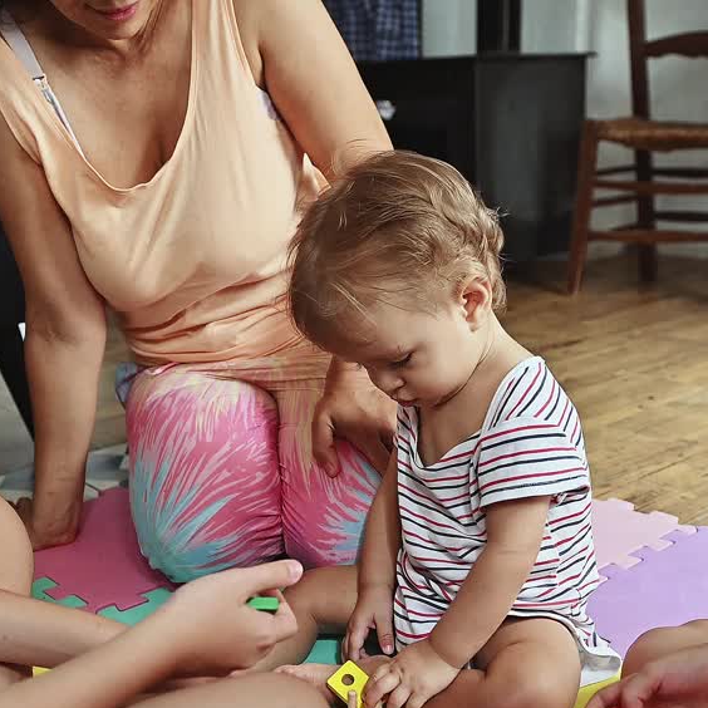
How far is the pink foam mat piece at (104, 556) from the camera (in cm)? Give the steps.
Opposite edges: (36, 589), (137, 539)
Actual size ≈ 13.7 cm
Apparent size = sqrt((137 - 36)^2 + (589 - 539)^2) = 113 px
Focal length ≈ 1110 px
Depth = focal length * actual size / apparent size = 1110 * 13.7 / 113 = 134.6 cm
